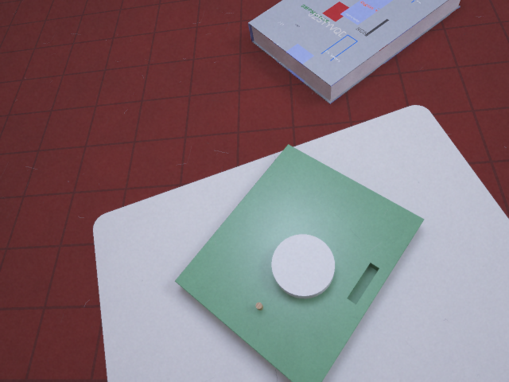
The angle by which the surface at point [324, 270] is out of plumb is 90 deg.
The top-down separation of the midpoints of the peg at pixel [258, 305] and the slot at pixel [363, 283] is 7.1 centimetres.
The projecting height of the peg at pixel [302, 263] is 0.9 centimetres.
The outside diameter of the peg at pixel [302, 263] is 4.2 centimetres.
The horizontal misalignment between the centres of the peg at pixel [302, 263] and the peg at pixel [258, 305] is 4.0 centimetres.
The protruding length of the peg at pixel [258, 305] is 0.7 centimetres.
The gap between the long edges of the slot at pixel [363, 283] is 0.7 centimetres.
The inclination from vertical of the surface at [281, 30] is 90 deg.
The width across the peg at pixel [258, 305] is 0.4 centimetres.
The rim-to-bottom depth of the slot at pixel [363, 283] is 0.8 centimetres.
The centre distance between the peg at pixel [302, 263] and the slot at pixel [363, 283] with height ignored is 4.1 centimetres.
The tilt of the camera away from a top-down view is 28 deg.
